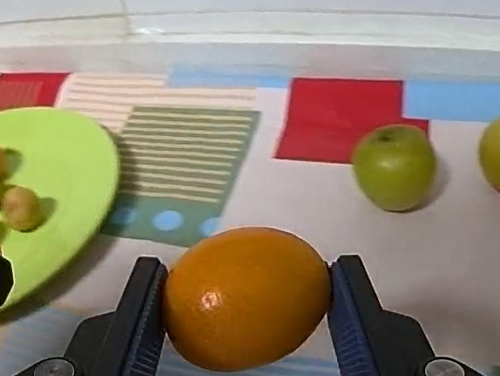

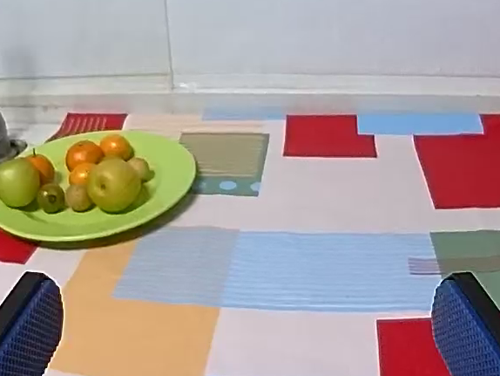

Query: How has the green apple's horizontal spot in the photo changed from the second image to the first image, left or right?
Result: right
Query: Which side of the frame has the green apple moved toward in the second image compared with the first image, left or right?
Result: left
